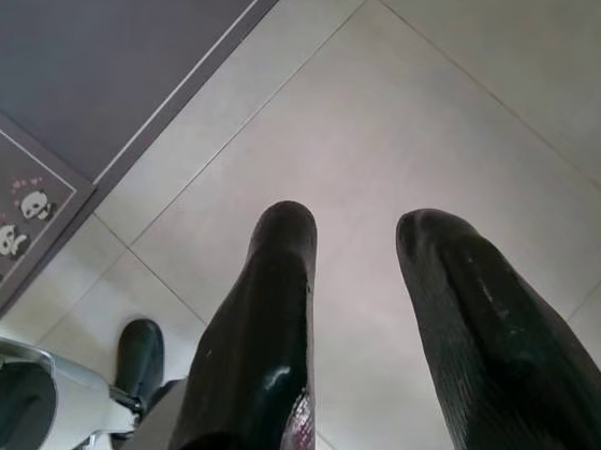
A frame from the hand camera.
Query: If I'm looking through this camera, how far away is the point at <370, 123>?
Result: Approx. 26.9 inches.
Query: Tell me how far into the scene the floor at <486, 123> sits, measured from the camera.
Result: Approx. 26.8 inches.
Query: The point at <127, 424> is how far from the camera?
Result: Approx. 20.4 inches.
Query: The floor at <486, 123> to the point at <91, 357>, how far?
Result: Approx. 28.4 inches.
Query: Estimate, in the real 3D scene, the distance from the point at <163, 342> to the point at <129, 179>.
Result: Approx. 10.3 inches.
